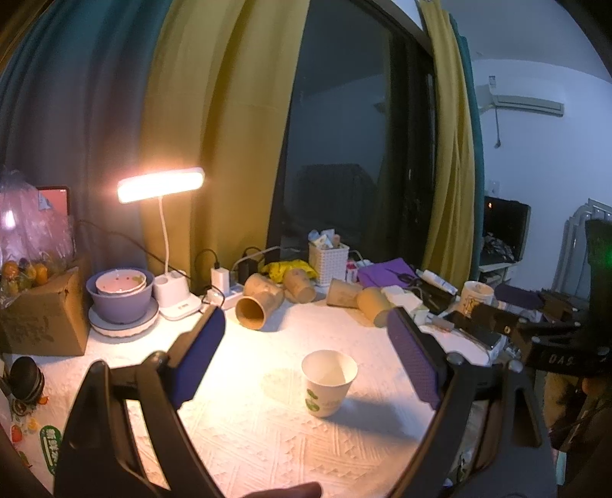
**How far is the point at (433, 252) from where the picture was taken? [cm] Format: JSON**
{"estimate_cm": 111.8}

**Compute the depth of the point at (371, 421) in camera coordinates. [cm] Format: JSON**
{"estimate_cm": 24.6}

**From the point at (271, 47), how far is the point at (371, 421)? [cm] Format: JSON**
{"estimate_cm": 77.3}

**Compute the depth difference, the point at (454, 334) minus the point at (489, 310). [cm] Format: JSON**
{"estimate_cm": 29.6}

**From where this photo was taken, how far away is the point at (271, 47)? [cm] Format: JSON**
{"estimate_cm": 42.0}

